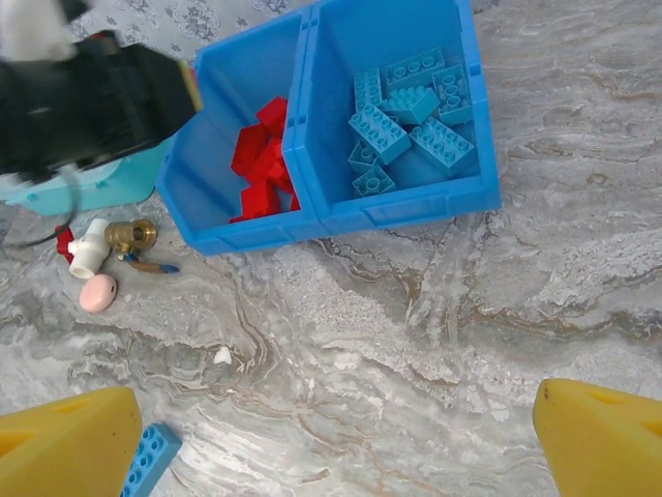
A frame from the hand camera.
Operator: Estimate the blue lego @ (x=383, y=135)'s real width, not how big it looks in the image.
Robot: Somewhere near 32 millimetres.
Operator: Longest visible extent of the brass fitting?
Robot: Estimated 63 millimetres.
Operator: How far off is the blue lego @ (x=383, y=135) from whoever took this picture?
Robot: I'd estimate 388 millimetres.
Operator: The blue lego @ (x=383, y=135) is how far from the bright blue divided plastic bin @ (x=304, y=57)?
Robot: About 106 millimetres, straight-line.
Operator: distance the white valve @ (x=90, y=249) and the brass fitting @ (x=127, y=237)
Robot: My estimate is 63 millimetres.
